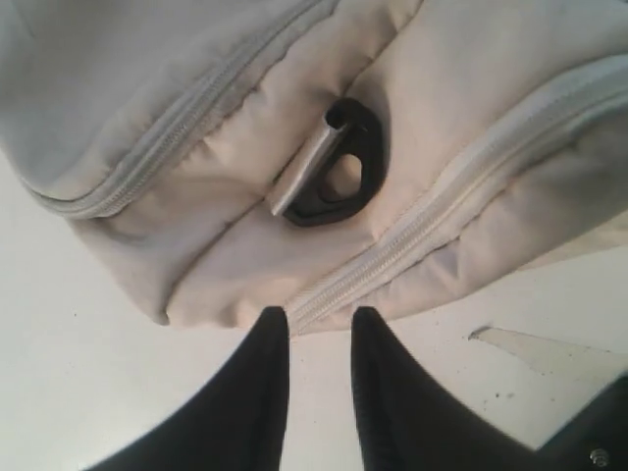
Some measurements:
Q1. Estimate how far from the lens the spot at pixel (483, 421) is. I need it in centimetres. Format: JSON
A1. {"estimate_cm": 7.1}

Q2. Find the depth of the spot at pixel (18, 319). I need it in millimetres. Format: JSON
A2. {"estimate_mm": 474}

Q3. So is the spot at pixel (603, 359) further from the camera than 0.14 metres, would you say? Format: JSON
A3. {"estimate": true}

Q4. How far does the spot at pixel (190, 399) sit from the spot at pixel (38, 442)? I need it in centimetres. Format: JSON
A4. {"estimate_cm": 50.5}

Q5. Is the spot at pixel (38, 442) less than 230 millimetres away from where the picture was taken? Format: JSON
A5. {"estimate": false}

